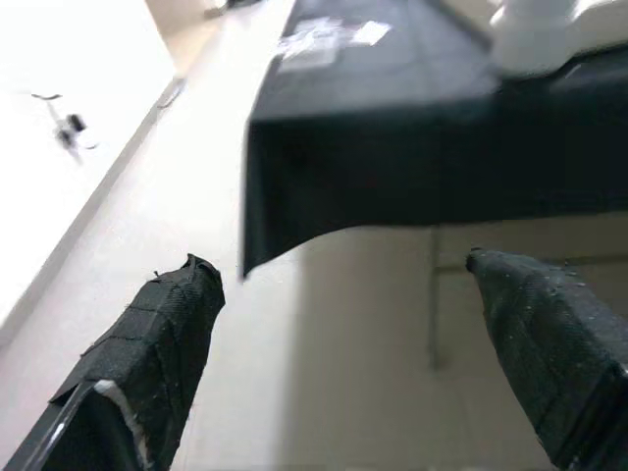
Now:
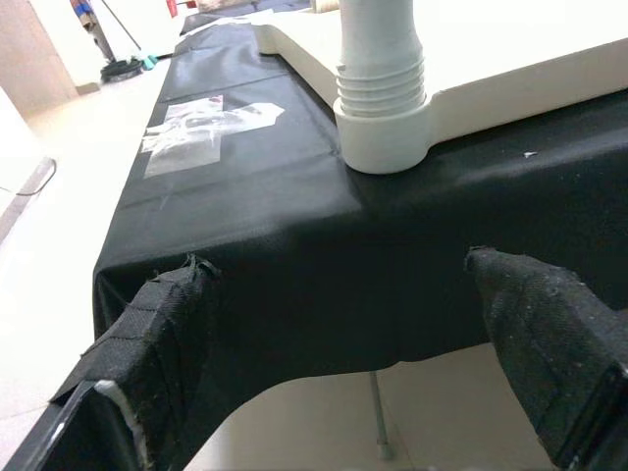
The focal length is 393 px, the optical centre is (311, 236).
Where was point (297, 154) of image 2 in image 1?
[395, 61]
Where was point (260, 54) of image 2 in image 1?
out of view
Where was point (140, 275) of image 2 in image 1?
[277, 129]
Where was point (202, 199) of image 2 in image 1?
[321, 87]
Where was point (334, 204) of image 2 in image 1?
[414, 94]
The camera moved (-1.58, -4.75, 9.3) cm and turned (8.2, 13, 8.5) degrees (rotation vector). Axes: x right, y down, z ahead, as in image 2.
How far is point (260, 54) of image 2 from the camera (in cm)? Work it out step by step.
Match in image 1: out of view, so can't triangulate
Depth: about 46.4 cm
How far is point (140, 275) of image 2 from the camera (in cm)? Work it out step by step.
Match in image 1: (277, 129)
Lens distortion: small
Corrected for the turn = (277, 129) rotated by (-8.2, -13, -8.5) degrees = (174, 197)
Parallax in y = 197 - 275 = -78 px
Pixels from centre = 197 - 236 = -39 px
Depth = (focal length * move down - pixels from centre * move ahead) / parallax = (393 * (-4.75) - (-39) * 9.3) / (-78) = (-1866.75 - (-362.7)) / (-78) = -1504.05 / (-78) = 19.3 cm
